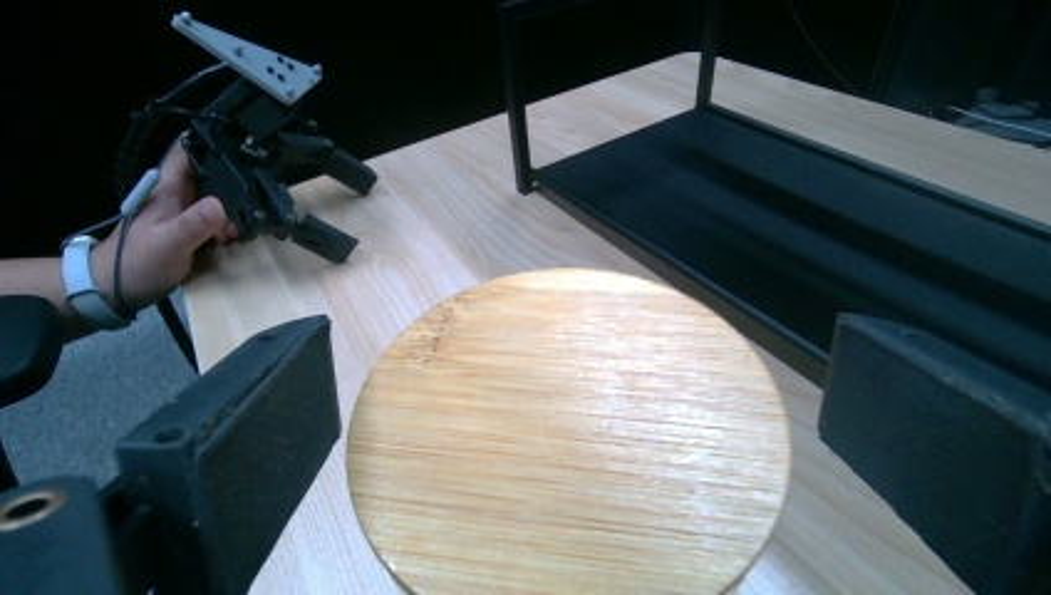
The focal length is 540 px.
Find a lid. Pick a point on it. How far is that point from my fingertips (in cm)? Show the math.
Where the fingertips would meet: pixel (567, 338), depth ≈ 11.2 cm
Lid: pixel (568, 420), depth ≈ 8.3 cm
Ahead = object depth - fingertip depth = 8.3 - 11.2 = -2.9 cm
Right of the fingertips ≈ -0.2 cm
Down from the fingertips ≈ 1.0 cm
Total distance = sqrt(ahead^2 + right^2 + down^2) = sqrt((-2.9)^2 + (-0.2)^2 + 1.0^2) = 3.1 cm
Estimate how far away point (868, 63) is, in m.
1.407
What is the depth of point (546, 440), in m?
0.081
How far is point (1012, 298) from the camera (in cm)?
28.1
